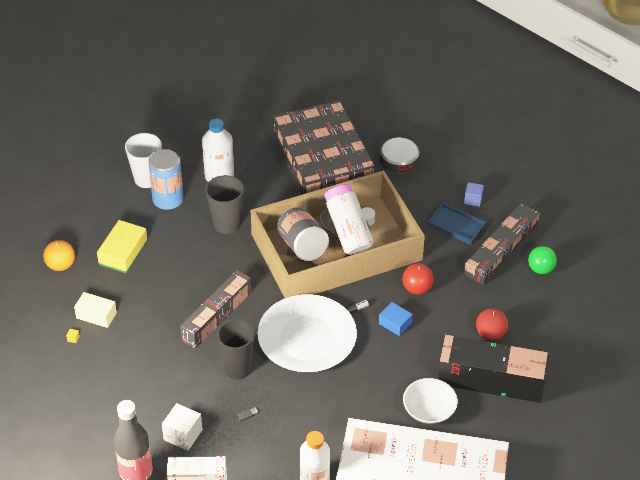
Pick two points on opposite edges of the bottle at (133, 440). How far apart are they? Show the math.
Physical size ≈ 5.8 cm
Edge pixels: (114, 443), (147, 438)
Size in the image = √((147 - 114)² + (443 - 438)²) = 33 px
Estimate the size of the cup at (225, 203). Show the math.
Physical size ≈ 12.1 cm
Edge pixels: (225, 175), (225, 233)
Size in the image = 233 - 175 = 58 px
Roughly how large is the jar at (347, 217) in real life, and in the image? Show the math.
Physical size ≈ 13.9 cm
Edge pixels: (336, 187), (361, 251)
Size in the image = √((361 - 336)² + (251 - 187)²) = 69 px
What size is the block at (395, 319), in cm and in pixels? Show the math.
Physical size ≈ 5.7 cm
Edge pixels: (382, 311), (407, 326)
Size in the image = √((407 - 382)² + (326 - 311)²) = 29 px
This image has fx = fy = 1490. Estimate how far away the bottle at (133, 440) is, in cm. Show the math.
Distance = focal length × physical size / size in the image = 1490 × 5.8 / 33 = 261.9 cm
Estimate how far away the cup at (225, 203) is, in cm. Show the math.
Distance = focal length × physical size / size in the image = 1490 × 12.1 / 58 = 310.8 cm
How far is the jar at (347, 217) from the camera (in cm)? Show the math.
Distance = focal length × physical size / size in the image = 1490 × 13.9 / 69 = 300.2 cm
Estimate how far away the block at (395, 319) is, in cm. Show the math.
Distance = focal length × physical size / size in the image = 1490 × 5.7 / 29 = 292.9 cm
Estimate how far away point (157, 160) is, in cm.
309.0
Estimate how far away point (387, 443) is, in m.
2.707
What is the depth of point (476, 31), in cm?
356.0
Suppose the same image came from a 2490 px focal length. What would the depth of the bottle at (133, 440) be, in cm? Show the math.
Distance = focal length × physical size / size in the image = 2490 × 5.8 / 33 = 437.6 cm
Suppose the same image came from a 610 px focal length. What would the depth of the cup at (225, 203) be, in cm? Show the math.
Distance = focal length × physical size / size in the image = 610 × 12.1 / 58 = 127.3 cm
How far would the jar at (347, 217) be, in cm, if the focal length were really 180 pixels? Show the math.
Distance = focal length × physical size / size in the image = 180 × 13.9 / 69 = 36.3 cm
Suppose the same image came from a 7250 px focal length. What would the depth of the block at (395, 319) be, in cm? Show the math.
Distance = focal length × physical size / size in the image = 7250 × 5.7 / 29 = 1425.0 cm
